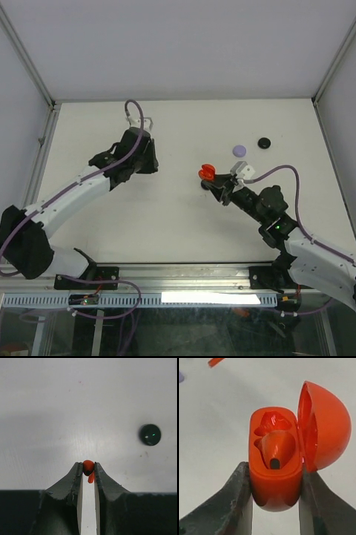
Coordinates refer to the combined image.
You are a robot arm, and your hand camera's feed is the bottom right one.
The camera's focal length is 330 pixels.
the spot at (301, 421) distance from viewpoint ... 136 millimeters
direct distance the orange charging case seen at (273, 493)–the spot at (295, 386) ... 386 millimeters
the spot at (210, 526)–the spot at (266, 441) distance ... 50 millimeters
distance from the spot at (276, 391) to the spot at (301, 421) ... 354 millimeters
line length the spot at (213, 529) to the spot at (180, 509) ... 291 millimeters
